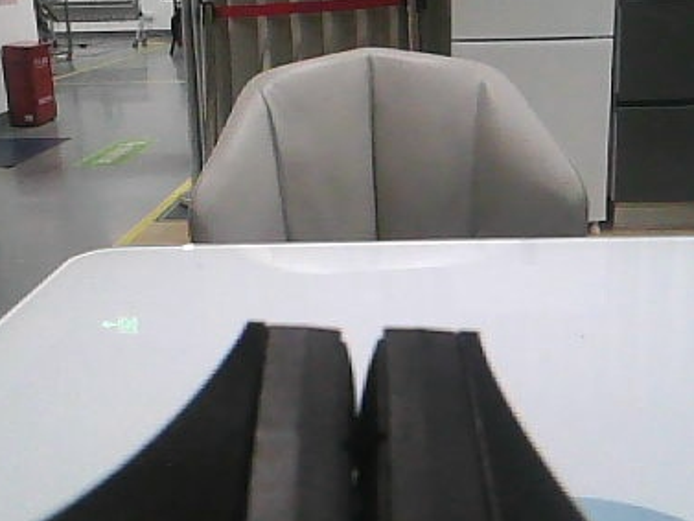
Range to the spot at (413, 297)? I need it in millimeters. The depth is 781 millimeters.
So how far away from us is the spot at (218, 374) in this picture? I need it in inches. Roughly 4.0 inches.
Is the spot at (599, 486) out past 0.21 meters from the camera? Yes
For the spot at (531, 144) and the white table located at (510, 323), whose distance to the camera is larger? My answer is the spot at (531, 144).
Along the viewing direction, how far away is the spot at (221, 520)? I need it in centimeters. Estimated at 7.8 centimeters.
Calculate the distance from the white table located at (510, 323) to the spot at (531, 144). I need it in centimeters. Straight line: 46.0 centimeters.
